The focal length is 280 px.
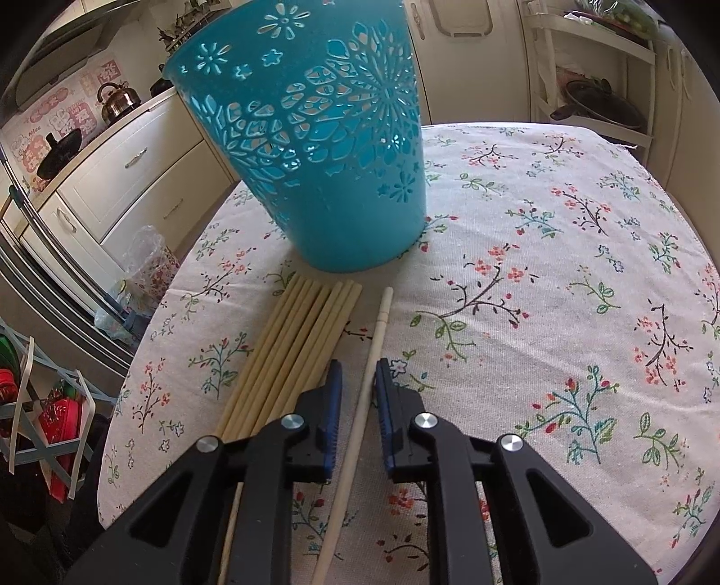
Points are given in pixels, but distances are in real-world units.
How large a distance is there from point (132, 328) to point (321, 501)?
2.688 ft

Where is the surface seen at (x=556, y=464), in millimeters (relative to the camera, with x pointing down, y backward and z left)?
(66, -77, -80)

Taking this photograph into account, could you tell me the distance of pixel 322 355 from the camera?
14.1 cm

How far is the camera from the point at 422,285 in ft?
0.498

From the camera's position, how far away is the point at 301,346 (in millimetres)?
148

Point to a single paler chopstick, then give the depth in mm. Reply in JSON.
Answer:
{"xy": [378, 333], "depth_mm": 141}

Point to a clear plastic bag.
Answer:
[149, 266]

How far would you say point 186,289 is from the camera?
21.9cm

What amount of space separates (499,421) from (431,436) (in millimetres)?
49

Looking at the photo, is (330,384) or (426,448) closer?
(426,448)

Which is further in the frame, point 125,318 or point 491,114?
point 491,114

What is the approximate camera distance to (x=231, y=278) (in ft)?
0.682

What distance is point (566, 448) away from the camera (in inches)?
3.10

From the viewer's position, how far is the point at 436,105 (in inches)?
29.75

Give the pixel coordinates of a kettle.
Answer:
[117, 100]

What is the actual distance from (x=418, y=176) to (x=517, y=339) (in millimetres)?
103

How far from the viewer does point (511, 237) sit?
153 mm

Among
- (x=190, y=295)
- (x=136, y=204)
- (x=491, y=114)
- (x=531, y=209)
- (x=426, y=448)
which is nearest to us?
(x=426, y=448)

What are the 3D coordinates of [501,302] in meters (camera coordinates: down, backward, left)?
(0.000, -0.131, -0.074)

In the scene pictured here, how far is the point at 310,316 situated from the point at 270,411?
59 millimetres

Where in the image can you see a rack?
(49, 405)

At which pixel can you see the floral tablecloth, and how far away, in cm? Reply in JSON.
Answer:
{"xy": [540, 269], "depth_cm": 13.4}
